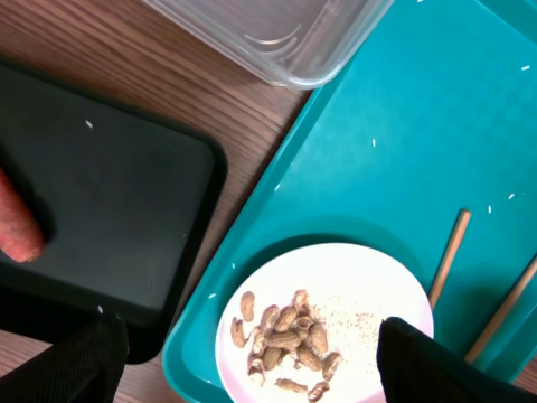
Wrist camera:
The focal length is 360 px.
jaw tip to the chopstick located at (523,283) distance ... 338 mm
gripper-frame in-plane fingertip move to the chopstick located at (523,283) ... 244 mm right, 137 mm down
